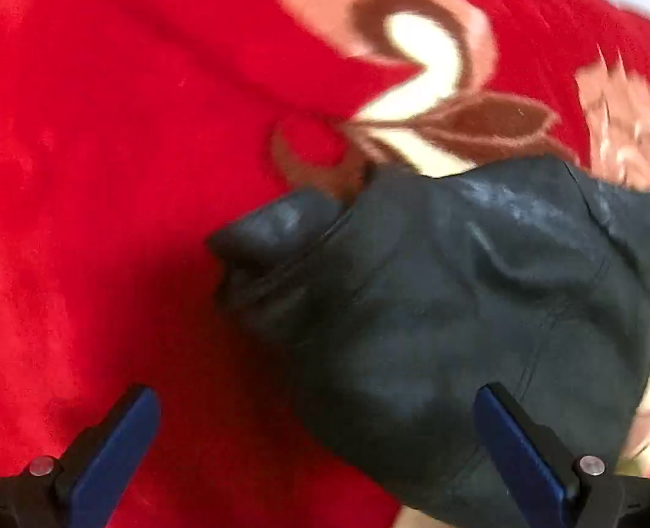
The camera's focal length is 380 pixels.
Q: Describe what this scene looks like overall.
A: A black, leather-like item with seams and creases lies on a soft red fabric. The fabric has a decorative pattern in brown, cream and peach tones. Two gripper fingers reach in from the bottom corners of the view.
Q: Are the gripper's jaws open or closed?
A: Open, with a wide gap.
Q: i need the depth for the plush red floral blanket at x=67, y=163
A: 5.6 in
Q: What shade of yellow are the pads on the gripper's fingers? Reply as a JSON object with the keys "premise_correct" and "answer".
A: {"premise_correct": false, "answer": "The pads are not yellow; they are dark blue."}
